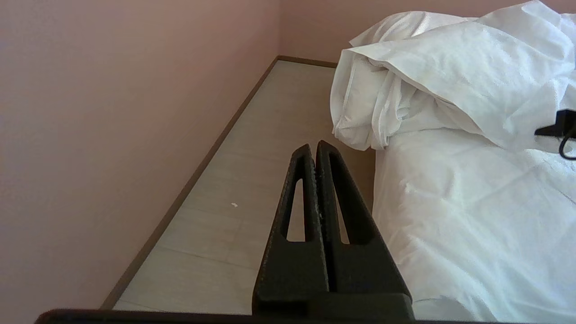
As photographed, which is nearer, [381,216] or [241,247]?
[381,216]

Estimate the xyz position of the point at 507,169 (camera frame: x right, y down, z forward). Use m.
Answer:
(0.429, 0.005, 0.568)

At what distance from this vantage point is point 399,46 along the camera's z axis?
0.659 meters

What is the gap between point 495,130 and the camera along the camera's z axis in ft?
1.992

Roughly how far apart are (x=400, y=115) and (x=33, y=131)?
75.8cm

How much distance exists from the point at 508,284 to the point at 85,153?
0.853 meters

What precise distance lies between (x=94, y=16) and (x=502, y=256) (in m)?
0.894

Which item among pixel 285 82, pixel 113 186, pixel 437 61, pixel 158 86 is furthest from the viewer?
pixel 285 82

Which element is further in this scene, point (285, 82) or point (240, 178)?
point (285, 82)

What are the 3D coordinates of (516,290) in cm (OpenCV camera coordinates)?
(32.1, 17.3, 40.8)

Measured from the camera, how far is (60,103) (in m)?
0.593

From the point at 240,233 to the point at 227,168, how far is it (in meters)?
0.381

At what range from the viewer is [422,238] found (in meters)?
0.461

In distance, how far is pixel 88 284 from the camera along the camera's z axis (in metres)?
0.769

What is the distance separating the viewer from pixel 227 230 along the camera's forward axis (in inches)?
43.68

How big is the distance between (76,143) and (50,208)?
0.146 meters

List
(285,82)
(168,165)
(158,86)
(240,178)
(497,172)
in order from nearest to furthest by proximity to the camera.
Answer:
(497,172)
(158,86)
(168,165)
(240,178)
(285,82)

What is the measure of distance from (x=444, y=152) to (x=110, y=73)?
0.791 meters

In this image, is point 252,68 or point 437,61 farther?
point 252,68

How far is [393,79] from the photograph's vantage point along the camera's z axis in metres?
0.674

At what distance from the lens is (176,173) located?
1127mm

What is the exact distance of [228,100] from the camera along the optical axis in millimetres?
1531

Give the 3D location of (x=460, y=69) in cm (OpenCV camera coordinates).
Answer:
(36.2, -20.4, 61.0)
